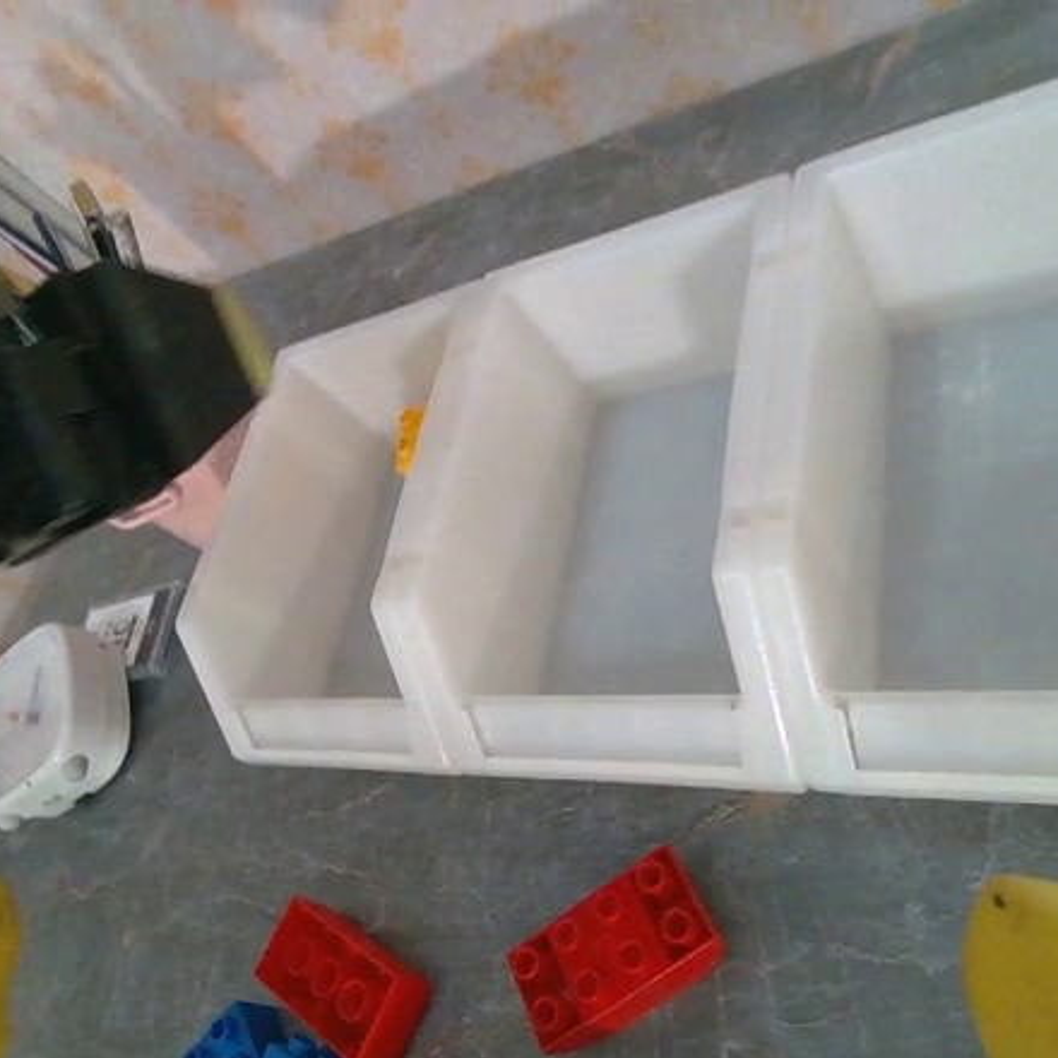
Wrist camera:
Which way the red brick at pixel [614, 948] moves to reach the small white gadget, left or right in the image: left.
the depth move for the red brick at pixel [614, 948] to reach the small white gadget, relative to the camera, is farther
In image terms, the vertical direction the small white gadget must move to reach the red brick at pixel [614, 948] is down.
